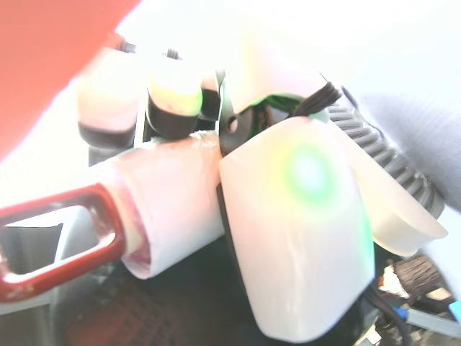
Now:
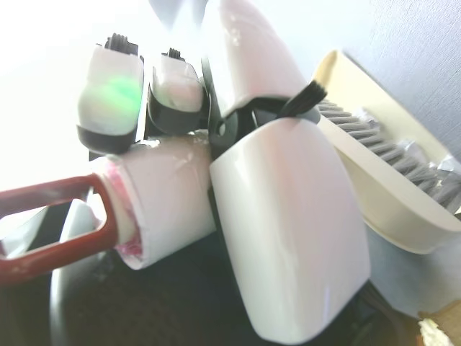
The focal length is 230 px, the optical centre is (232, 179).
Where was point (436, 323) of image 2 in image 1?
[395, 269]
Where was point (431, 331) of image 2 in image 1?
[390, 274]
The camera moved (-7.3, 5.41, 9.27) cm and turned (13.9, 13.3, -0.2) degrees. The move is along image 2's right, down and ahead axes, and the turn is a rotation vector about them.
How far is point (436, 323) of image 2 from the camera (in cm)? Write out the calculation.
In image 1: (395, 269)
Lens distortion: too large to triangulate
Estimated depth ≈ 26.1 cm
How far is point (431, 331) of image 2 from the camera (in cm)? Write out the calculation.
In image 1: (390, 274)
Lens distortion: too large to triangulate
Estimated depth ≈ 26.0 cm
